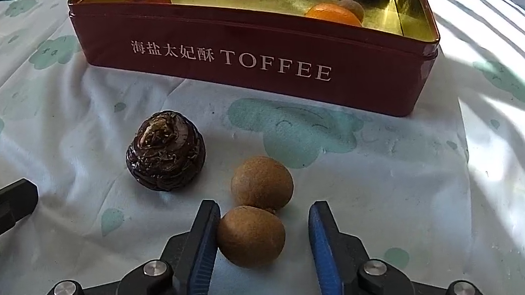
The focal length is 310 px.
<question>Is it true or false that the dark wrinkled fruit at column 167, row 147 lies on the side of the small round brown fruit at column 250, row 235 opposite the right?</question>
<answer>true</answer>
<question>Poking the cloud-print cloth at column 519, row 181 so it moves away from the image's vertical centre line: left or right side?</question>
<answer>left</answer>
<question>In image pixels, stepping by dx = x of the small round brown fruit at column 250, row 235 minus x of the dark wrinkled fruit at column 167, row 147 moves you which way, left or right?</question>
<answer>right</answer>
